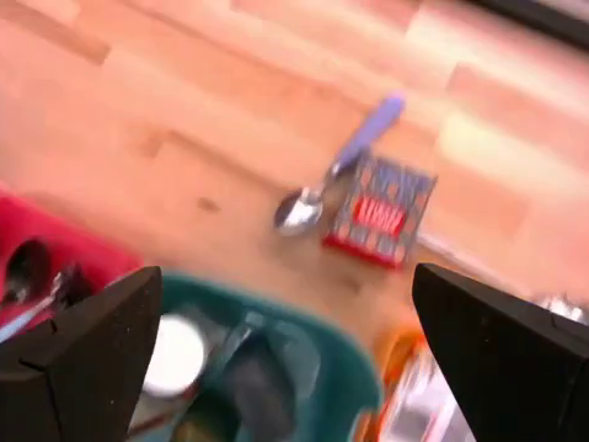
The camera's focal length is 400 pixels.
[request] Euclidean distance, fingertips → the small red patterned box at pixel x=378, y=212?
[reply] 21.8 centimetres.
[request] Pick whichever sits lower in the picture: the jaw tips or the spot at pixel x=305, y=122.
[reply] The jaw tips.
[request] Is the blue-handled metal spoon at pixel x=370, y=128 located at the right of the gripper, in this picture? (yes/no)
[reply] Yes.
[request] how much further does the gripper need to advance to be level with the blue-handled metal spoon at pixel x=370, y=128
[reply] 26.6 centimetres.
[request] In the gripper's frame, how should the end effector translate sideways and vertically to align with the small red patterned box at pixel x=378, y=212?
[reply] Right 8.0 centimetres, then down 4.8 centimetres.
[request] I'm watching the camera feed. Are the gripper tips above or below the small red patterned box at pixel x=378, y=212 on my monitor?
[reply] Below.
